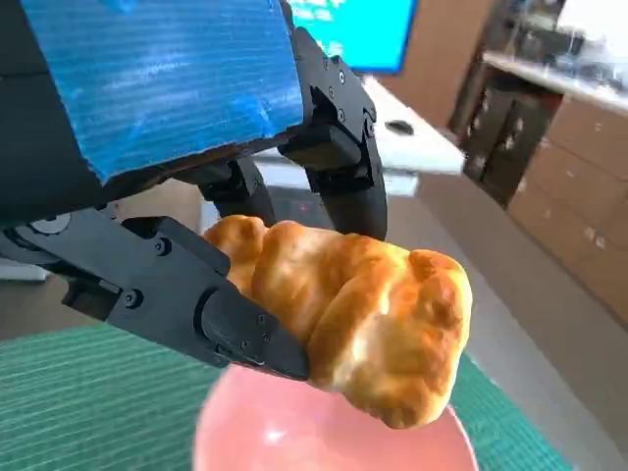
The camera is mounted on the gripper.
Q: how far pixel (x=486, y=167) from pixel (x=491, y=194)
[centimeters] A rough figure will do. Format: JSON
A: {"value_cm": 21}
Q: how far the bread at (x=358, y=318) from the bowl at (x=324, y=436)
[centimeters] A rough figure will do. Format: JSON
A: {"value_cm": 26}
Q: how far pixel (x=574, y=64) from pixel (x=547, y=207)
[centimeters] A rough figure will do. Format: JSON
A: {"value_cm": 88}
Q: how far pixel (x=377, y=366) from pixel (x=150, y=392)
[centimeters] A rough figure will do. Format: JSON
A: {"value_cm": 32}
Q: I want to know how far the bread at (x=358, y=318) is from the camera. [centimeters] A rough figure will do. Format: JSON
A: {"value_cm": 13}
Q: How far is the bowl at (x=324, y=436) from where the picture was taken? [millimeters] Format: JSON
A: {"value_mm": 348}
